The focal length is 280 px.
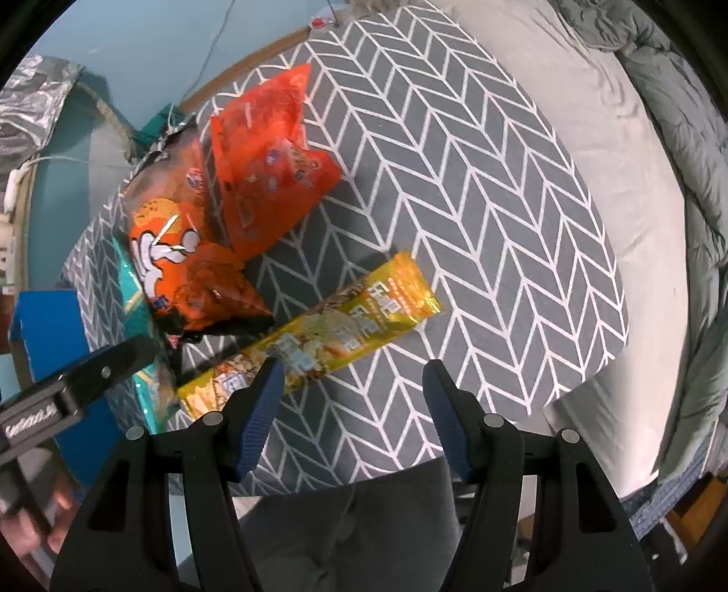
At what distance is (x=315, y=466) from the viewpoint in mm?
202

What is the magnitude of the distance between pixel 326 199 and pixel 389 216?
0.156 ft

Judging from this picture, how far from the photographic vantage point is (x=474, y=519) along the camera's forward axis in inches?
1.59

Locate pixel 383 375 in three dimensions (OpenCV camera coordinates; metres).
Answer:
(0.022, 0.056, 0.189)

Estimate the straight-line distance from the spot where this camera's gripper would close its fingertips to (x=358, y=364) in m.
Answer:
0.065

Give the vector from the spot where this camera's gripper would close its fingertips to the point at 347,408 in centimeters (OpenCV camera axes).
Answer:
(-0.4, 4.7, 6.6)

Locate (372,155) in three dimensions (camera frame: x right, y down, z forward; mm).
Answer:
(15, -100, 185)

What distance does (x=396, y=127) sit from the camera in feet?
0.594

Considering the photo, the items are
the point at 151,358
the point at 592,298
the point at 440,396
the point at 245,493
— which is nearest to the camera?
the point at 440,396

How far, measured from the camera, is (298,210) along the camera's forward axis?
177mm

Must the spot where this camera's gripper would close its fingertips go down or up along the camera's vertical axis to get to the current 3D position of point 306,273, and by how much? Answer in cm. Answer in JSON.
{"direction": "up", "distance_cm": 5.2}

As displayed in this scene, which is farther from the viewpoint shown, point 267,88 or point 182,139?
point 267,88

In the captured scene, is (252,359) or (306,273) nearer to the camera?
(252,359)

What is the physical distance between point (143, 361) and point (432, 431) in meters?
0.195

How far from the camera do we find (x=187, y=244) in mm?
152

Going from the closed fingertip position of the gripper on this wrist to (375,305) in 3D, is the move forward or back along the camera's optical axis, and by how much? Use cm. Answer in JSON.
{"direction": "forward", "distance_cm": 2.9}

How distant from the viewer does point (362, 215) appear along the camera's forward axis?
0.188 meters

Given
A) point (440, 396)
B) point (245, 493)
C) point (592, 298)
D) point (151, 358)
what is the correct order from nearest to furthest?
1. point (440, 396)
2. point (151, 358)
3. point (592, 298)
4. point (245, 493)

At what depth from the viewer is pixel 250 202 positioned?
17.6 centimetres

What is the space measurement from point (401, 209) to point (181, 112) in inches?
56.25

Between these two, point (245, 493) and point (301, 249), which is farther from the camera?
point (245, 493)

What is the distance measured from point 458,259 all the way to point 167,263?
190 mm

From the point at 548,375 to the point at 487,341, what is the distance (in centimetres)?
6.1

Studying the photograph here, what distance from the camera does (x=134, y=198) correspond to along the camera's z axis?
144 millimetres

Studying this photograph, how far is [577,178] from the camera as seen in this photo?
15.2cm

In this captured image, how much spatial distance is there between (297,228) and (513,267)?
0.511 ft

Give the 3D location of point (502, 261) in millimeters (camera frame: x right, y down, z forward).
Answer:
(103, -23, 171)
